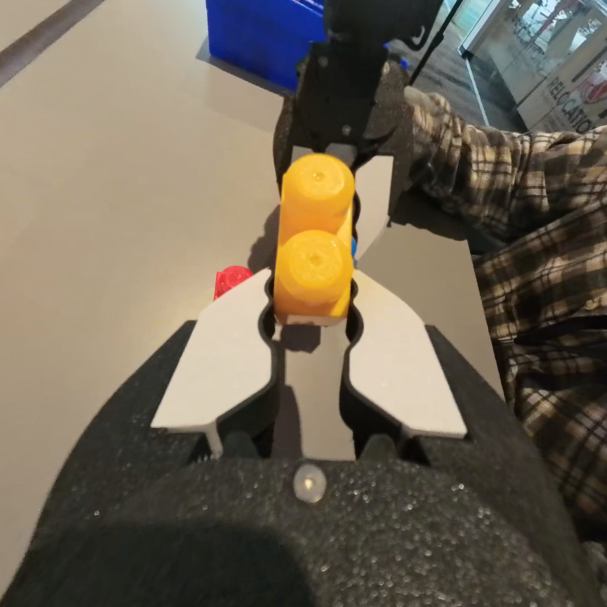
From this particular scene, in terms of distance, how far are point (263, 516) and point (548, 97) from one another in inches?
134.54

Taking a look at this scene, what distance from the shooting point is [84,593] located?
4.0 cm

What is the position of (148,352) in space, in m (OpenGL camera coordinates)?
(-0.120, -0.038, -0.219)

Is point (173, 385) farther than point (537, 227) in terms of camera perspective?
No

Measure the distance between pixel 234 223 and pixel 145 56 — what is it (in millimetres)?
273

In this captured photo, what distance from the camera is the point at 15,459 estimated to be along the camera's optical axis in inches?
6.88

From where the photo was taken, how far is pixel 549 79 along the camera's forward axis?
2166mm

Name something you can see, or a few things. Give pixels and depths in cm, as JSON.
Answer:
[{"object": "grey table", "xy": [109, 179], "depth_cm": 26.7}]

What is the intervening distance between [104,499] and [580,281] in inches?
17.65

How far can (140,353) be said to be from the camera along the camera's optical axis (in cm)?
21.7

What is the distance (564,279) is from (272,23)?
0.493 metres

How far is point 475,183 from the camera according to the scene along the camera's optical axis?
0.345m

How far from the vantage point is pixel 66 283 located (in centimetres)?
22.1

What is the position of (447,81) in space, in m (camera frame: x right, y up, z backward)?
(1.436, 2.211, -2.604)

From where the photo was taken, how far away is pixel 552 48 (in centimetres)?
220.3

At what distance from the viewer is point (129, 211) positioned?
26.1cm

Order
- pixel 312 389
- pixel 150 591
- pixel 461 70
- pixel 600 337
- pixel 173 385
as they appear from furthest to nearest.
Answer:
pixel 461 70 > pixel 600 337 > pixel 312 389 > pixel 173 385 > pixel 150 591

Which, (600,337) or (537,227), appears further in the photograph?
(537,227)
